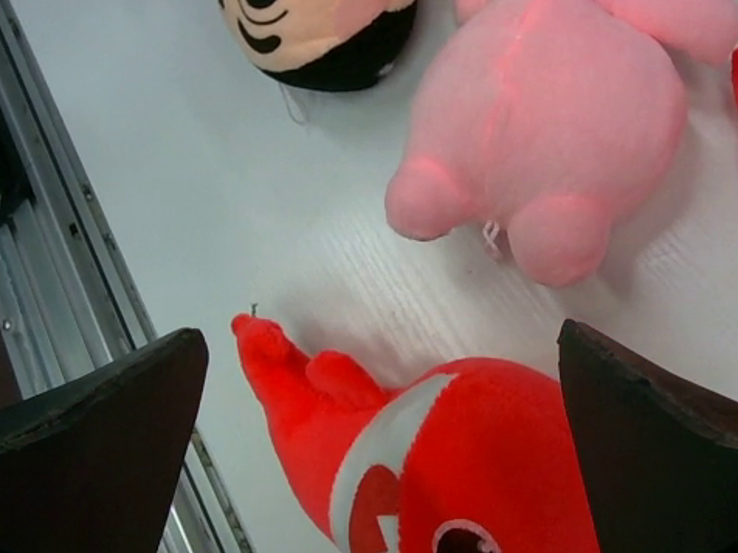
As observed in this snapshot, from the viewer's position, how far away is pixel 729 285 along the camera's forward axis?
24.9 cm

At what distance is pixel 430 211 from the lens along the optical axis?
9.92 inches

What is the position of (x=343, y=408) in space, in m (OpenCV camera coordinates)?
(-0.011, 0.057, 0.270)

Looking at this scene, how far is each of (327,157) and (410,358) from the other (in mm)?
128

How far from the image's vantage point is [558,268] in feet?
0.735

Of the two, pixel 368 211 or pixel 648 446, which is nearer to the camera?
pixel 648 446

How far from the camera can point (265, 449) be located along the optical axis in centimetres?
35.3

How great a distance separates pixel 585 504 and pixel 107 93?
441 mm

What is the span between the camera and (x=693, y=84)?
0.266 m

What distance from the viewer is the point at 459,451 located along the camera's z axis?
0.201m

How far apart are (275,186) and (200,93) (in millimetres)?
100

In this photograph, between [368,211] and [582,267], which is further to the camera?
[368,211]

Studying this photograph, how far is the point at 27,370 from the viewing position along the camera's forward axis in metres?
0.464

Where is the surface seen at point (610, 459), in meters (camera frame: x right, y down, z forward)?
(0.044, 0.034, 0.111)

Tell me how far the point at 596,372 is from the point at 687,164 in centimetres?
18.8

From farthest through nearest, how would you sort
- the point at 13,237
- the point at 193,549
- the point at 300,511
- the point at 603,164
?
the point at 13,237, the point at 193,549, the point at 300,511, the point at 603,164

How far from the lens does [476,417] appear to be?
20.4 cm

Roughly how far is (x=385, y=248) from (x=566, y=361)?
19.9cm

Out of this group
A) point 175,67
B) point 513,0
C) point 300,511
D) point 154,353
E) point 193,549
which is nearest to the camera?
point 154,353

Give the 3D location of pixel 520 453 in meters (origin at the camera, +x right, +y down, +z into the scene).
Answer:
(0.048, 0.056, 0.194)

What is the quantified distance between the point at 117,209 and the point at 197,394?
0.336m

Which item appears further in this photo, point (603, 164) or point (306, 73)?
point (306, 73)

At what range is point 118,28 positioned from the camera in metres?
0.474
